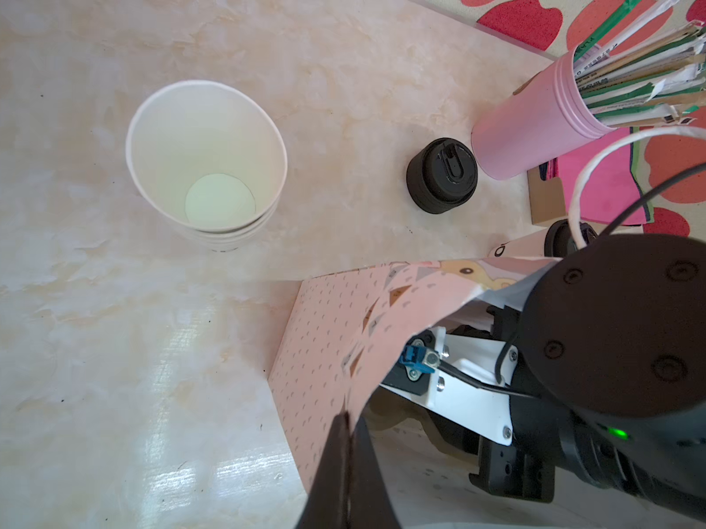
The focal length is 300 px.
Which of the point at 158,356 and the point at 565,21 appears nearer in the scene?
the point at 158,356

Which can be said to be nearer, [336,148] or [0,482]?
[0,482]

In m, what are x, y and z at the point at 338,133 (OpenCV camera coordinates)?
(-0.020, -0.162, 0.387)

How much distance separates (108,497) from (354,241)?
0.331 meters

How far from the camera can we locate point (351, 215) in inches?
15.00

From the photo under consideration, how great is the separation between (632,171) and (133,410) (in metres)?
0.820

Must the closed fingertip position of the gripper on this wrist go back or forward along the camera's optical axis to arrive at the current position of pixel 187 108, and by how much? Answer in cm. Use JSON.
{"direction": "forward", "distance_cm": 8.9}

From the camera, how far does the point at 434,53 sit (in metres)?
0.469

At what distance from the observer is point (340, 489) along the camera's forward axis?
6.6cm

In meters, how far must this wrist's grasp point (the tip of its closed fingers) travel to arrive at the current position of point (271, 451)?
0.270

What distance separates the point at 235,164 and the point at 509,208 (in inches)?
16.99

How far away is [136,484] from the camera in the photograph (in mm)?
268

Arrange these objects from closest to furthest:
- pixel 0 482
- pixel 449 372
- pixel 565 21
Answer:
1. pixel 449 372
2. pixel 0 482
3. pixel 565 21

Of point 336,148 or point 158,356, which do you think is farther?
point 336,148

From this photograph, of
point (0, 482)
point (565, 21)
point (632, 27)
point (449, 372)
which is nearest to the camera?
point (449, 372)

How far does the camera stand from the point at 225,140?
224mm

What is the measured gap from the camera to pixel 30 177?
0.263 meters

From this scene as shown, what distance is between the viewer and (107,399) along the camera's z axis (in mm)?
267

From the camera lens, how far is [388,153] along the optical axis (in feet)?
1.356

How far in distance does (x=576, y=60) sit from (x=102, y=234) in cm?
55.5

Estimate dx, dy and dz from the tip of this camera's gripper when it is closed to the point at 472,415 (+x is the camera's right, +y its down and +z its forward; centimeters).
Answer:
(6.6, 2.8, 6.7)

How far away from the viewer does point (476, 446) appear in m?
0.183

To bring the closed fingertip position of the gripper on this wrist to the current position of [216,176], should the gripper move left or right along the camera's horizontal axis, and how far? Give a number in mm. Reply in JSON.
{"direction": "left", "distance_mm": 125}

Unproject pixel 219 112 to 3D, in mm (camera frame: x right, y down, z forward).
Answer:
(-90, -96, 196)

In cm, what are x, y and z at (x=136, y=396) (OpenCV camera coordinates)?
(-20.2, 11.5, 27.5)

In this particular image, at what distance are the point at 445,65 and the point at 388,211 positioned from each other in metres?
0.263

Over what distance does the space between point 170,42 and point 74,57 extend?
91 mm
